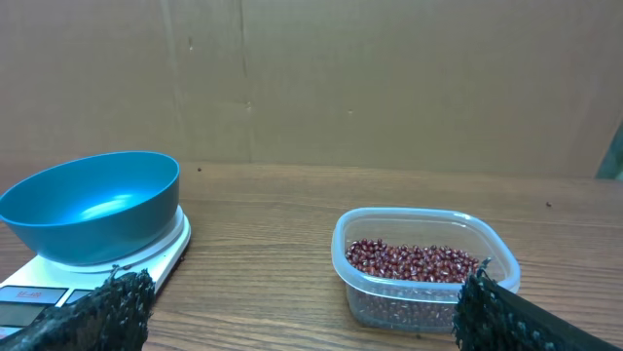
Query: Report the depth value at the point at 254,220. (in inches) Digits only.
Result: 17.9
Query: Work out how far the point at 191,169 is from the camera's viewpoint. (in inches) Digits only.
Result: 24.3
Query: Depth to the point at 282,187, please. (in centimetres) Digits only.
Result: 54.7
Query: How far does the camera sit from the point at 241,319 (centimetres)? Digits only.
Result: 30.4
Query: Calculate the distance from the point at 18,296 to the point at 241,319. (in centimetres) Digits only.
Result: 21.3
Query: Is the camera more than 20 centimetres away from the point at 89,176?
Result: Yes
